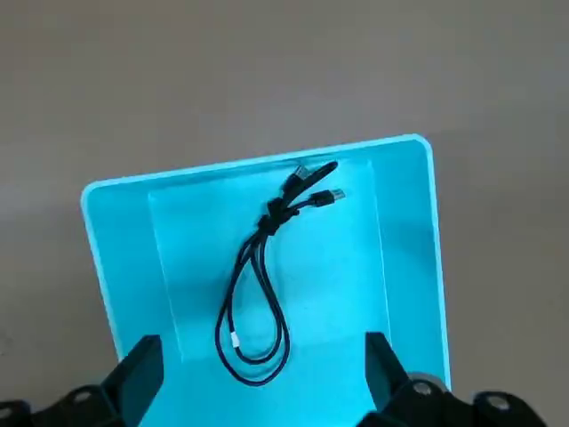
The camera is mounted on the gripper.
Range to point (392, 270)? About 0.330 m.
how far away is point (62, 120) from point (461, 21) About 0.384 m.
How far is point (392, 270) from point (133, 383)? About 0.266 m.
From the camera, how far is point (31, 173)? About 0.316 m.
